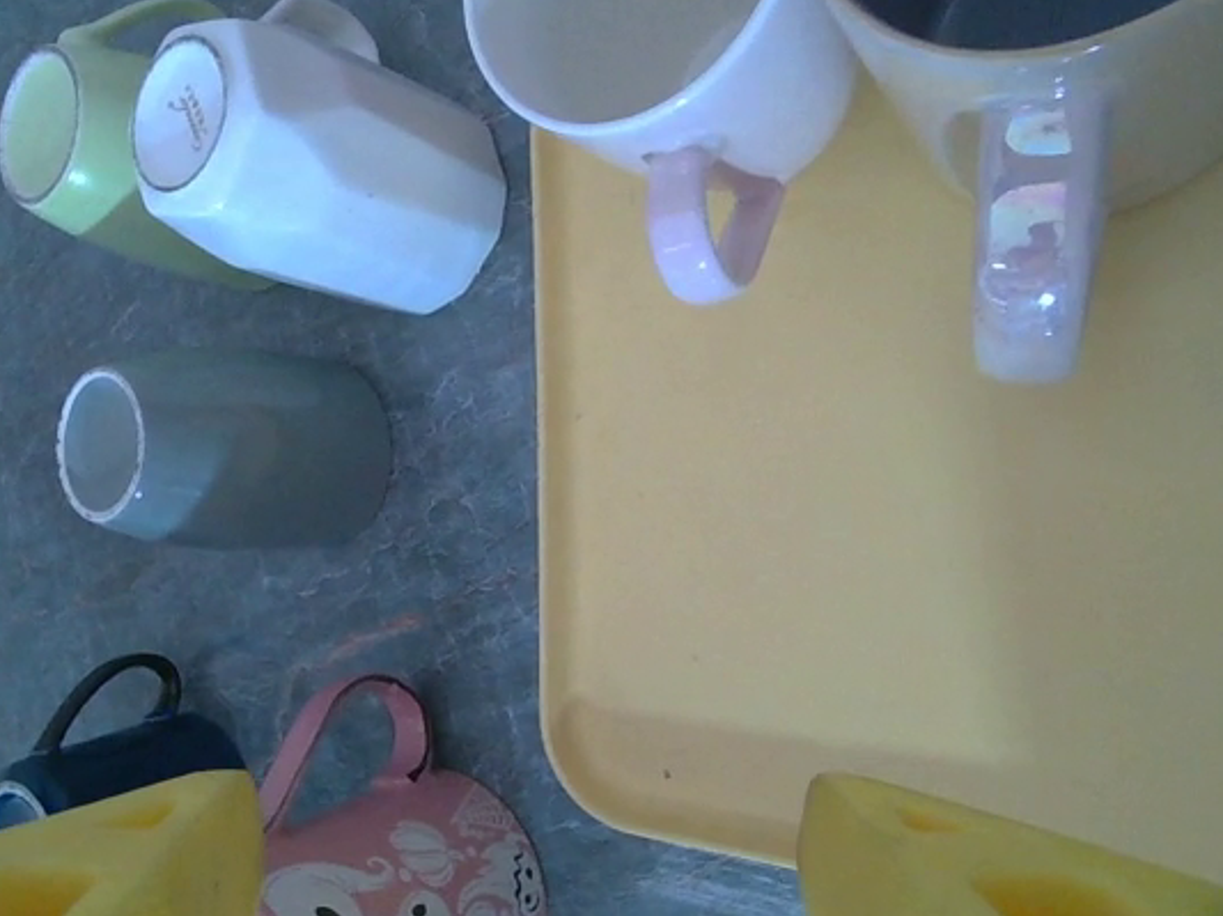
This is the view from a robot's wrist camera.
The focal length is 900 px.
The arm must reach the white mug at <315, 168>, starting from the green mug at <65, 150>; which direction across the image is that, left or right? Answer: Right.
If a scanner swept across the photo starting from its right edge, which would it reach first, the green mug at <65, 150> or the white mug at <315, 168>? Answer: The white mug.
